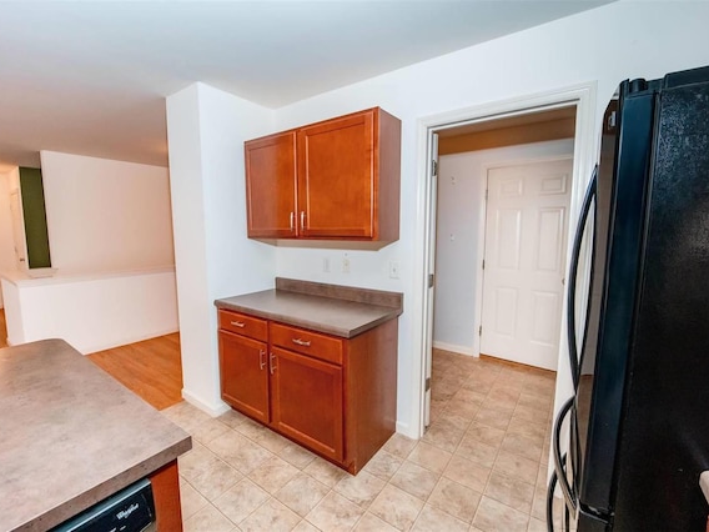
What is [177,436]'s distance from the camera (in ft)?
2.73

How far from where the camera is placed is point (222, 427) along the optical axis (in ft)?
7.83

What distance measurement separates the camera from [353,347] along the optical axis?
1831 mm

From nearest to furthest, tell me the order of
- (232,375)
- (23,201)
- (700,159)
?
(700,159) < (232,375) < (23,201)

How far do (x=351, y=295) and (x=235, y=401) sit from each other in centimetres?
113

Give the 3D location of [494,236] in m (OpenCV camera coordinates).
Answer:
(1.44, -0.30, 3.60)

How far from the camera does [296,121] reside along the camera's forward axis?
8.71ft

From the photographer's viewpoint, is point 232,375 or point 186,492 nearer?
point 186,492

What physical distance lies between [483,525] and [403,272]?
135cm

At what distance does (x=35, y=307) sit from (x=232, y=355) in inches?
105

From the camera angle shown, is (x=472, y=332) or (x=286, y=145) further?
(x=472, y=332)

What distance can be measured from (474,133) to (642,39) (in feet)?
6.64

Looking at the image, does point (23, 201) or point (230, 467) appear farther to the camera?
point (23, 201)

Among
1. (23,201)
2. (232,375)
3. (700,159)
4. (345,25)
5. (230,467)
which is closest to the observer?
(700,159)

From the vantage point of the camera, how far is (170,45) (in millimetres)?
1783

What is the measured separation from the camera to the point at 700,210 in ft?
2.50

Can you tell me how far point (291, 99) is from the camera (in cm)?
258

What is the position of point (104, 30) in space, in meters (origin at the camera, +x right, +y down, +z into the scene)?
(-1.22, -1.15, 1.62)

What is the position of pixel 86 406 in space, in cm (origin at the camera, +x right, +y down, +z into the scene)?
(-77, 40, 95)

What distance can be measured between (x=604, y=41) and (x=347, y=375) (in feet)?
6.44

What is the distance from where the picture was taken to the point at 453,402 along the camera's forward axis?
9.13 ft

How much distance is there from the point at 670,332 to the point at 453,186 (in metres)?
3.18

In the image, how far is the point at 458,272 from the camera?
384cm
